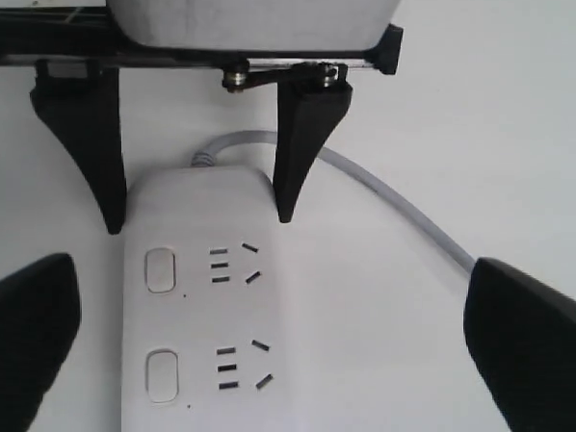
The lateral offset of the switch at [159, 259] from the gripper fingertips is 5 cm left.
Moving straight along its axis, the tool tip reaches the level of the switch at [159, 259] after 9 cm.
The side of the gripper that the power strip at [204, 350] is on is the left.
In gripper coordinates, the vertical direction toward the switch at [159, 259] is down.
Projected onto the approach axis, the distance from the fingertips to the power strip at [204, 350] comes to 6 cm.
